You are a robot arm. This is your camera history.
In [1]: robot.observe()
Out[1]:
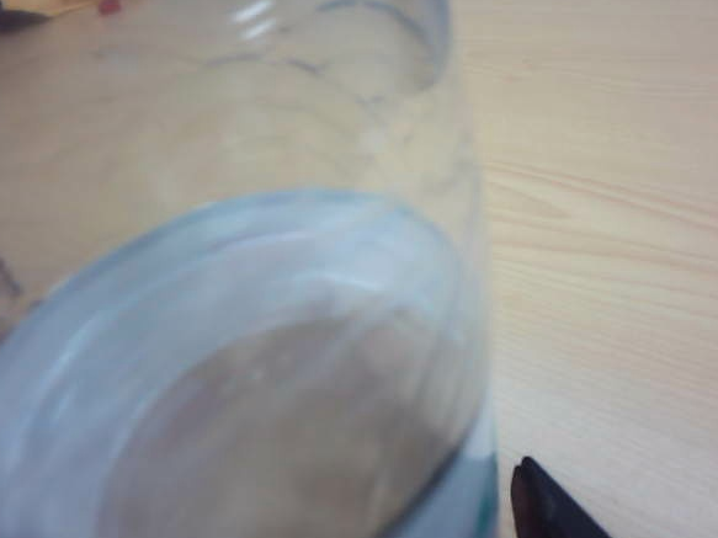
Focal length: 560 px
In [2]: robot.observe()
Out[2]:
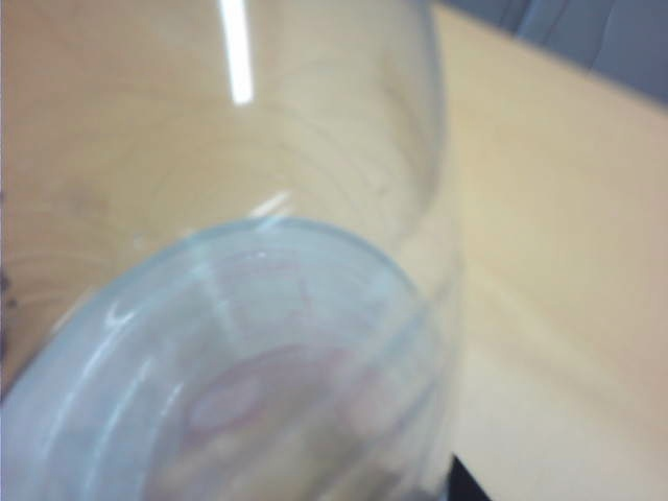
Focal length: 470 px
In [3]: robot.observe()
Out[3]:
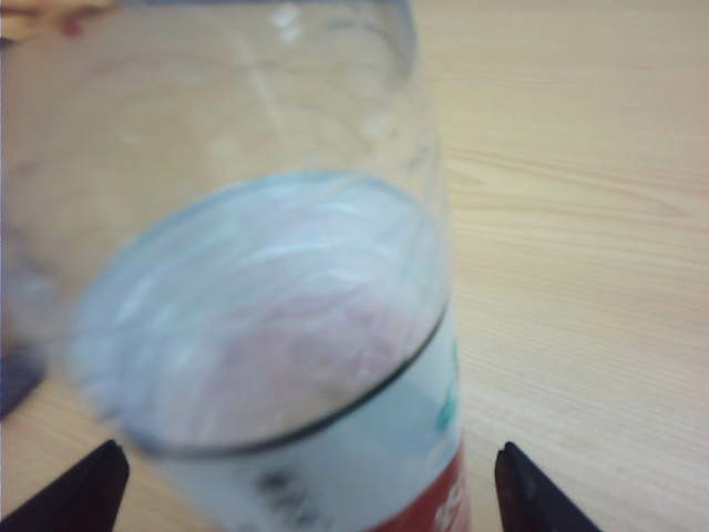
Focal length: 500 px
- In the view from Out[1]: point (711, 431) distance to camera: 7 in
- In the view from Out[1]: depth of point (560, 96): 15 in
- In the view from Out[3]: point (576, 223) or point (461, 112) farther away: point (461, 112)
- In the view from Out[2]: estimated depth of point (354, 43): 19 in
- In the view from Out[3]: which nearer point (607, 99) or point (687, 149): point (687, 149)
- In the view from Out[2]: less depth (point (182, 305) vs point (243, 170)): point (182, 305)
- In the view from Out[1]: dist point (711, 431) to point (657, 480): 1 in
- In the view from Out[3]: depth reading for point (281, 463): 3 in
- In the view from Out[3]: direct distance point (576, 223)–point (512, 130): 4 in
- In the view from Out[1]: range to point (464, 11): 21 in
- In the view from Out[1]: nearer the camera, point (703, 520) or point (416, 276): point (703, 520)
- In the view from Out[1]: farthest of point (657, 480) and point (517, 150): point (517, 150)
